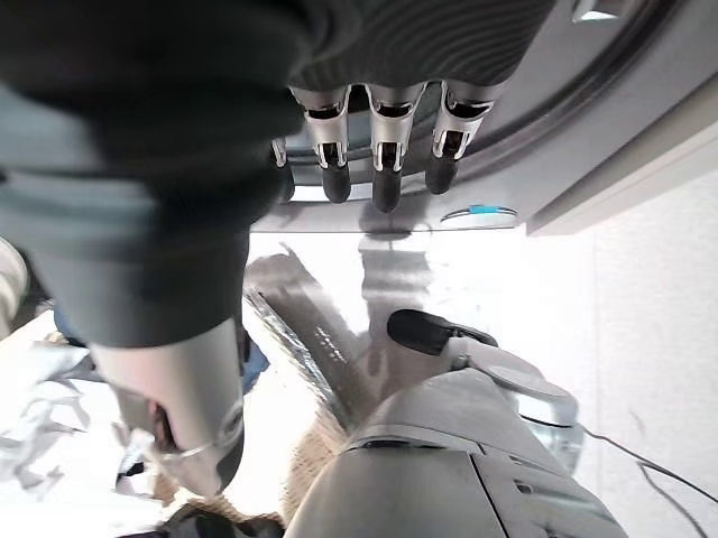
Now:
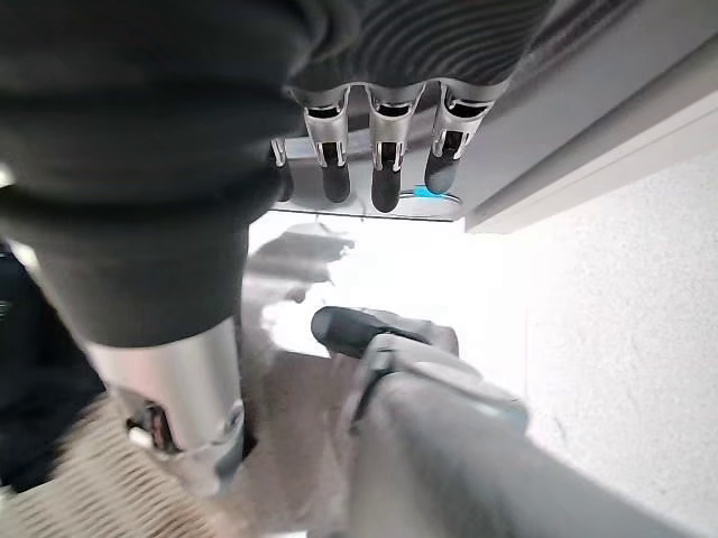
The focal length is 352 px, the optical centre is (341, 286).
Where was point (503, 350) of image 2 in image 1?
[574, 346]
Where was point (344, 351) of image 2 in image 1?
[422, 350]
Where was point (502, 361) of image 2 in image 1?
[573, 357]
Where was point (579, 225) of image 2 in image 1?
[649, 221]
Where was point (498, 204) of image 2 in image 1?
[554, 213]
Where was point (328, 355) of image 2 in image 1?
[404, 354]
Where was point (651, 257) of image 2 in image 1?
out of view
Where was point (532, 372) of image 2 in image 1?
[606, 367]
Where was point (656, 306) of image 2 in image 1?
out of view
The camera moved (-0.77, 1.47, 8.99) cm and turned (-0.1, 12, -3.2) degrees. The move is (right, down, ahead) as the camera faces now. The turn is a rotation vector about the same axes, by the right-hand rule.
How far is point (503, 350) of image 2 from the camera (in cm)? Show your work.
Match in image 1: (574, 346)
Lens distortion: small
Corrected for the turn = (574, 346) rotated by (0.1, -12, 3.2) degrees = (476, 349)
Disparity in x = 476 - 503 = -27 px
Pixels from centre = 476 - 341 = 135 px
Depth = (focal length * move right - pixels from centre * move ahead) / disparity = (352 * (-0.77) - 135 * 8.99) / (-27) = (-271.04 - 1213.65) / (-27) = -1484.69 / (-27) = 55.0 cm
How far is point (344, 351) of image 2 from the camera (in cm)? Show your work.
Match in image 1: (422, 350)
Lens distortion: small
Corrected for the turn = (422, 350) rotated by (0.1, -12, 3.2) degrees = (343, 350)
Disparity in x = 343 - 344 = -1 px, too small to triangulate
Depth by eye: about 54.4 cm
